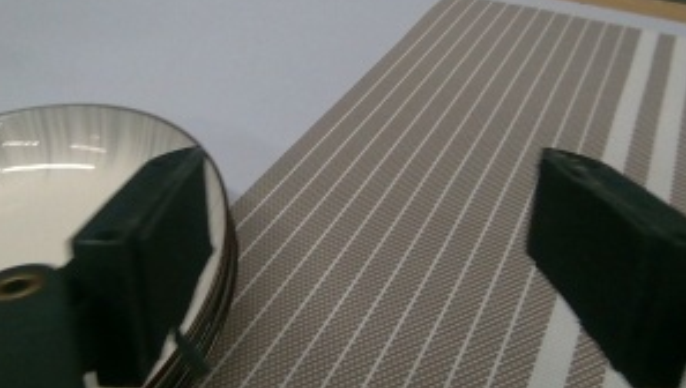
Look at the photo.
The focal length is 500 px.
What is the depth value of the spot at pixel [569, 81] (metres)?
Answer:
0.322 metres
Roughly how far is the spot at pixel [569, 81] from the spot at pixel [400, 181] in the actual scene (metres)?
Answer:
0.147 metres
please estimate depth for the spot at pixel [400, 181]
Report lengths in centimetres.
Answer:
25.9 centimetres
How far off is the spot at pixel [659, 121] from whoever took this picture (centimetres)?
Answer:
29.1 centimetres
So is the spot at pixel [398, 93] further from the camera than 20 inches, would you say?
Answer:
No
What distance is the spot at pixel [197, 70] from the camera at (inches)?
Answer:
13.4 inches
